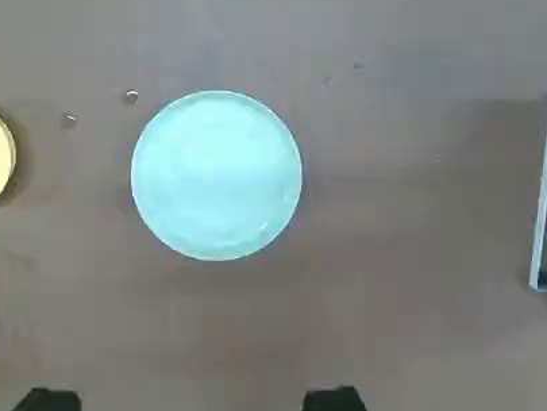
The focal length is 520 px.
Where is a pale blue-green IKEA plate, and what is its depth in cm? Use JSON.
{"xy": [216, 164], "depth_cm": 57.4}
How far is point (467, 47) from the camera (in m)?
0.544
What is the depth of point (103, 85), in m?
0.555
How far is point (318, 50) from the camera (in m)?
0.545
